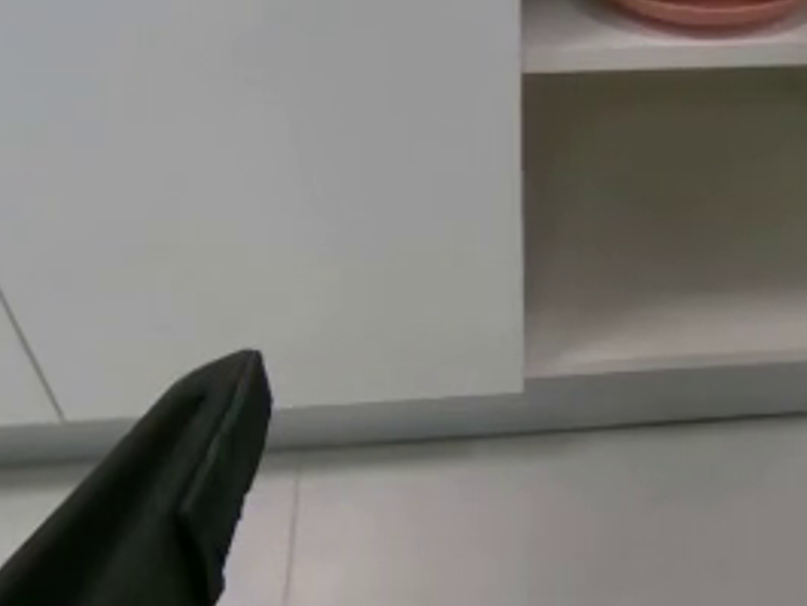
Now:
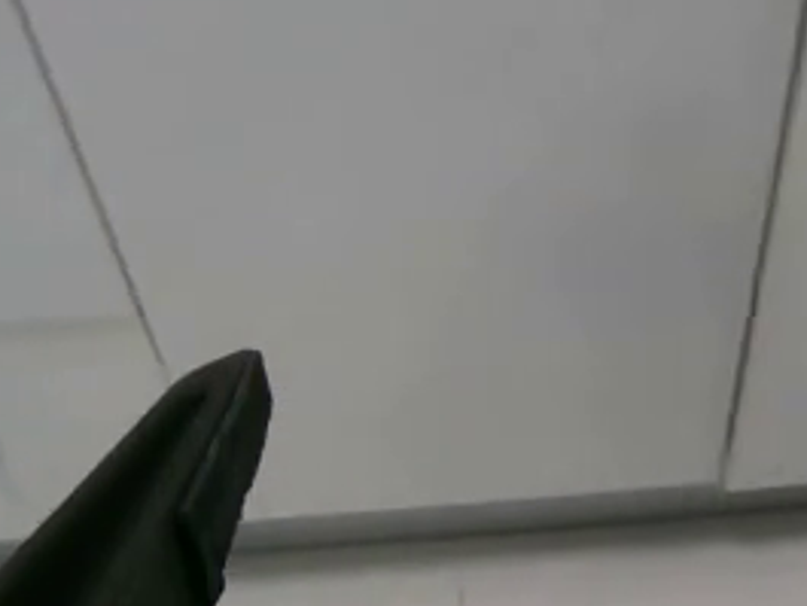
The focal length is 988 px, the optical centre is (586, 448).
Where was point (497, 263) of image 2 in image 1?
[274, 167]
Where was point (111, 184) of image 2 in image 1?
out of view
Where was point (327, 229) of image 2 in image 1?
[112, 130]
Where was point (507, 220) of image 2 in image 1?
[276, 125]
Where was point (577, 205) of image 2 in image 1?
[339, 112]
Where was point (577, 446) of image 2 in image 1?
[380, 352]
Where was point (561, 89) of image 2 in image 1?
[306, 0]
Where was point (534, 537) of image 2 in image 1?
[366, 452]
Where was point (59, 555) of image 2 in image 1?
on the gripper
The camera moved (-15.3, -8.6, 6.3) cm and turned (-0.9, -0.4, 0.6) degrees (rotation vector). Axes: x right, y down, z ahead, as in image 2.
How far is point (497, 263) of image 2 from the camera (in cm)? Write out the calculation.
Match in image 1: (274, 167)
Lens distortion: small
Without the rotation = (274, 167) rotated by (0.9, 0.4, -0.6) degrees = (277, 154)
Disparity in x = 277 - 497 = -220 px
Pixels from centre = 277 - 586 = -309 px
Depth = (focal length × move right - pixels from centre × move ahead) / disparity = (988 × (-15.3) - (-309) × 6.3) / (-220) = (-15116.4 - (-1946.7)) / (-220) = -13169.7 / (-220) = 59.9 cm
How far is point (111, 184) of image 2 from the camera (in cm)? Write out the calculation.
Match in image 1: out of view, so can't triangulate
Estimated depth ≈ 52.5 cm
